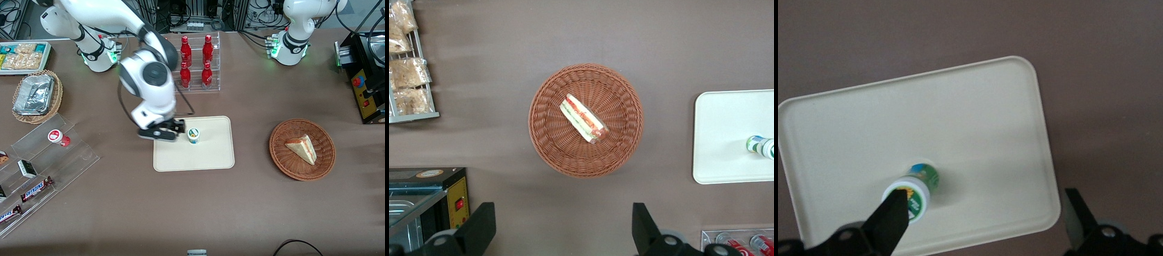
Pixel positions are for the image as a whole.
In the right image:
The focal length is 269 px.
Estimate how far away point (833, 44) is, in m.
0.39
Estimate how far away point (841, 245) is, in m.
0.09
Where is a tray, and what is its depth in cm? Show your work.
Location: (952, 120)
Edges: (790, 190), (1048, 140)
Size in the image = sqrt((1048 - 790)**2 + (190 - 140)**2) = 263 px
True size ~ 39.1 cm
Distance from the camera = focal length * true size / size in the image = 269 * 39.1 / 263 = 40.0 cm
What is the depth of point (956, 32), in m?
0.40
